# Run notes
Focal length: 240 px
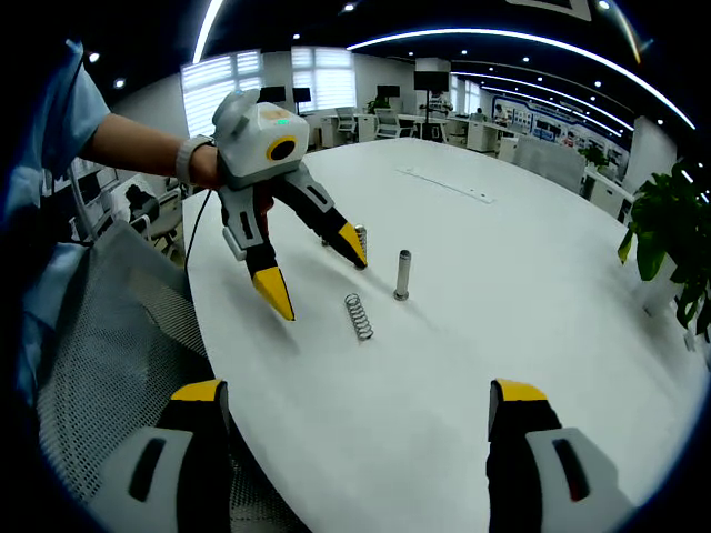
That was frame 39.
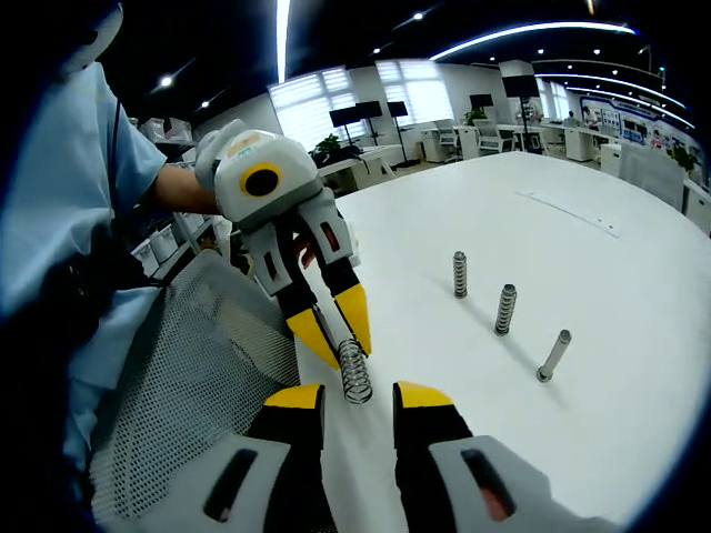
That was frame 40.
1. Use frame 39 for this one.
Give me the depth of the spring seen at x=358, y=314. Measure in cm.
24.1 centimetres
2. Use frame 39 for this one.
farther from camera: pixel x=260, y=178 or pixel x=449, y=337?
Pixel x=449, y=337
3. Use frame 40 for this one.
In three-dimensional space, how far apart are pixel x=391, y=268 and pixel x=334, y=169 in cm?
187.6 centimetres
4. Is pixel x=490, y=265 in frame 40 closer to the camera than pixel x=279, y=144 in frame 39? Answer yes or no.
No
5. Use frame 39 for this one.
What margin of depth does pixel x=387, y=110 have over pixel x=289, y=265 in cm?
261.2 centimetres
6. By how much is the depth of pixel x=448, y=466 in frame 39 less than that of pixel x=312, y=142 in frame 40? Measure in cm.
366.4 centimetres
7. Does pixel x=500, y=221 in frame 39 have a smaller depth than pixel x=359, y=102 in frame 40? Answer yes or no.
Yes
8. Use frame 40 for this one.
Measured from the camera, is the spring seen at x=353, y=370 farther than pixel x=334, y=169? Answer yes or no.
No
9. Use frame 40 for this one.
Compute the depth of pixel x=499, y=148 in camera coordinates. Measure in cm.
255.6 centimetres
